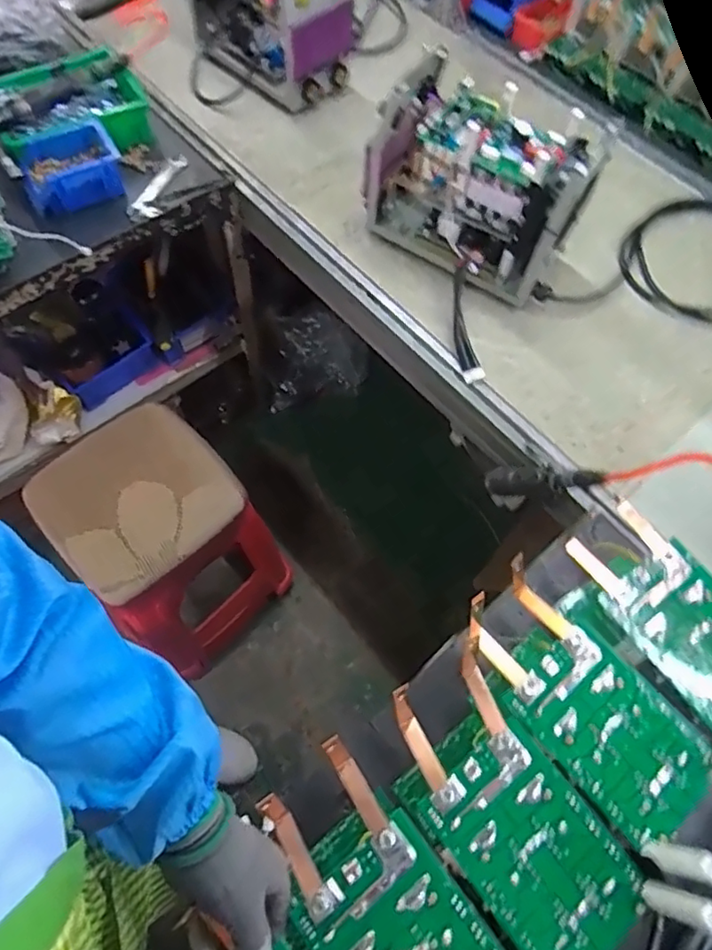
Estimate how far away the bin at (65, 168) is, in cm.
94.4
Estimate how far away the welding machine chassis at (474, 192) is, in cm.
84.7
